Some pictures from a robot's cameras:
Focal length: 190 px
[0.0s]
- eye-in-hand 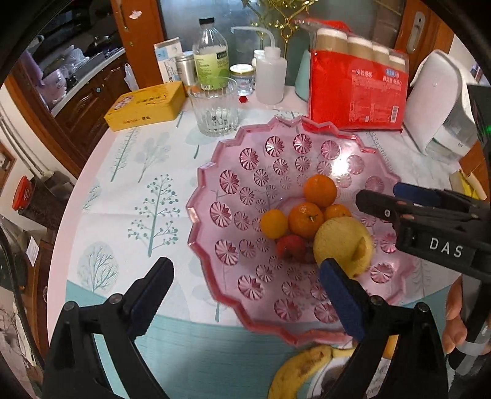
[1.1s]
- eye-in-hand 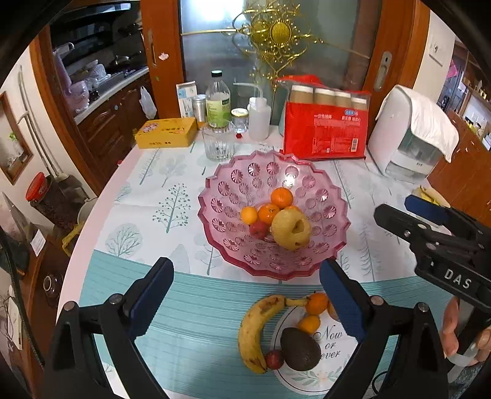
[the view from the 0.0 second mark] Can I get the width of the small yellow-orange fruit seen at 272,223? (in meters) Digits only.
0.033
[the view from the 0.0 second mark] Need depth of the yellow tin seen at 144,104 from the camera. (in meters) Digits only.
0.312
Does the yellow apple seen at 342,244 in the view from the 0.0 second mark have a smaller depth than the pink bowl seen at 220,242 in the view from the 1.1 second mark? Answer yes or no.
Yes.
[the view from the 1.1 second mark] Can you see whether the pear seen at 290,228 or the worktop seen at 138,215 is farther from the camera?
worktop
